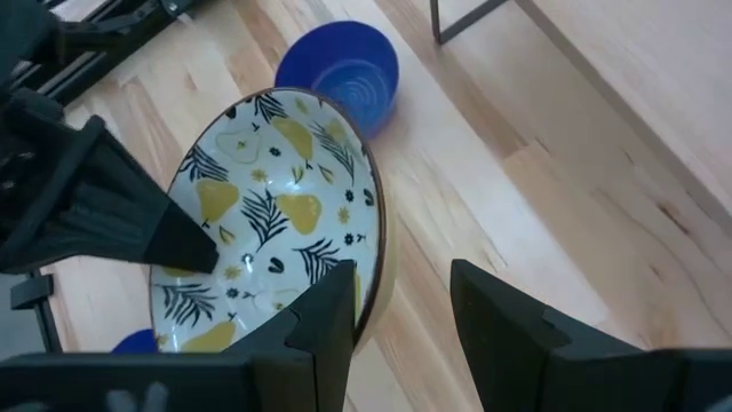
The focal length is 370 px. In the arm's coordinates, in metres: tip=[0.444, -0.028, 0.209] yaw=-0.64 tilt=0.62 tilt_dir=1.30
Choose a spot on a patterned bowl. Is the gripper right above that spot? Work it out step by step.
Patterned bowl: pixel (276, 184)
Going straight down, the gripper lands at: (442, 281)
Error right in the picture ≈ -0.067 m
Error up in the picture ≈ 0.043 m
Picture right, in the arm's axes = (cos(yaw), sin(yaw)) = (cos(-0.64), sin(-0.64)) = (0.802, -0.597)
Picture up, in the arm's axes = (-sin(yaw), cos(yaw)) = (0.597, 0.802)
Move = error right × picture right + error up × picture up = -0.067 × (0.802, -0.597) + 0.043 × (0.597, 0.802) = (-0.028, 0.074) m
New position = tip + move = (0.444, -0.028) + (-0.028, 0.074) = (0.416, 0.046) m
Distance to move = √((-0.028)² + 0.074²) = 0.079 m
Lined up (within 0.02 m)? 0.079 ≥ 0.02, so no
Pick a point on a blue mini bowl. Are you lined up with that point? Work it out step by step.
Blue mini bowl: pixel (339, 63)
Going straight down, the gripper lands at: (442, 281)
Error right in the picture ≈ -0.098 m
Error up in the picture ≈ 0.222 m
Picture right, in the arm's axes = (cos(yaw), sin(yaw)) = (cos(-0.64), sin(-0.64)) = (0.802, -0.597)
Picture up, in the arm's axes = (-sin(yaw), cos(yaw)) = (0.597, 0.802)
Move = error right × picture right + error up × picture up = -0.098 × (0.802, -0.597) + 0.222 × (0.597, 0.802) = (0.054, 0.237) m
New position = tip + move = (0.444, -0.028) + (0.054, 0.237) = (0.498, 0.209) m
Distance to move = √(0.054² + 0.237²) = 0.243 m
Lined up (within 0.02 m)? 0.243 ≥ 0.02, so no
